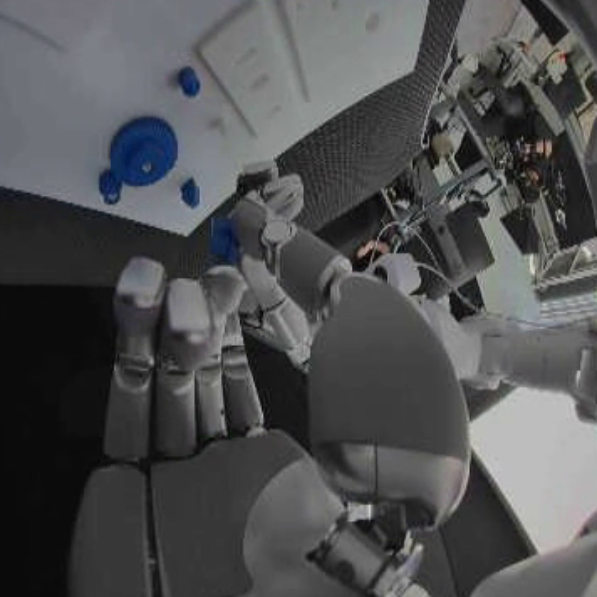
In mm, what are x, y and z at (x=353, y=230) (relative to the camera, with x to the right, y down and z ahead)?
(320, -313, 1288)

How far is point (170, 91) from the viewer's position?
0.125 meters

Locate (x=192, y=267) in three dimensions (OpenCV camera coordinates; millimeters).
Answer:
(-215, -52, 425)

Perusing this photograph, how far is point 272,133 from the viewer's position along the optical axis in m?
0.231

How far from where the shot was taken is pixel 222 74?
133 mm

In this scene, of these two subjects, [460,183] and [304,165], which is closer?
[304,165]

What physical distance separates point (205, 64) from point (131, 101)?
0.059 meters

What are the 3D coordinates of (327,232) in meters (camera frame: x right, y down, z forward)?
(0.174, -0.307, 1.301)

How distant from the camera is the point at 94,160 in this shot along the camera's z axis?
0.124m

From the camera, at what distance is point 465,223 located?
3.320 ft

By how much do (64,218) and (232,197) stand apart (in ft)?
0.705

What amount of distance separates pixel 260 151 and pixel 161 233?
164 mm

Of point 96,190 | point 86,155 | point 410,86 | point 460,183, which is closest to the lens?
point 86,155

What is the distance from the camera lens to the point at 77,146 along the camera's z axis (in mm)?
104

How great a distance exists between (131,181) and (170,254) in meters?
0.197

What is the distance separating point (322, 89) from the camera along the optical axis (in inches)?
8.11

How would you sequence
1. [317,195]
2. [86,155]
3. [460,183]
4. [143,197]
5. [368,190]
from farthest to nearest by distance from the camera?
[460,183], [368,190], [317,195], [143,197], [86,155]

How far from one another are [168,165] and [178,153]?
0.024 meters

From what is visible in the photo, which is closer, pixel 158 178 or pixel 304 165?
pixel 158 178

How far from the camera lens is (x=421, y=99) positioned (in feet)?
0.971

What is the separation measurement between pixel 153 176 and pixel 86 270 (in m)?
0.186

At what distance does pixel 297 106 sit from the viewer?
0.693ft

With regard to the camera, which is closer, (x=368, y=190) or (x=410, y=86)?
(x=410, y=86)
